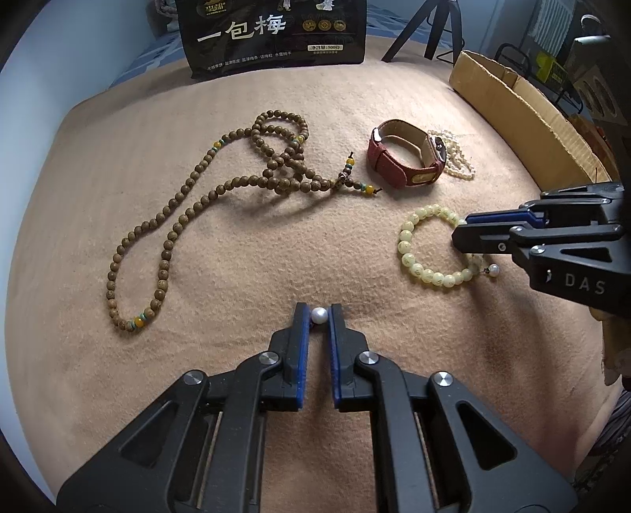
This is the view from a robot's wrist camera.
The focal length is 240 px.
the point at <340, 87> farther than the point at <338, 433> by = 12 cm
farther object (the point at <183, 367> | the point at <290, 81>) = The point at <290, 81>
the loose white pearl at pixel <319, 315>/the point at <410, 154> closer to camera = The loose white pearl at pixel <319, 315>
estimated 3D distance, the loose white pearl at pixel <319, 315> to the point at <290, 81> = 25 cm
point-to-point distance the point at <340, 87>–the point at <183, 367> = 28 cm
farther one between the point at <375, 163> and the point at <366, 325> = The point at <375, 163>
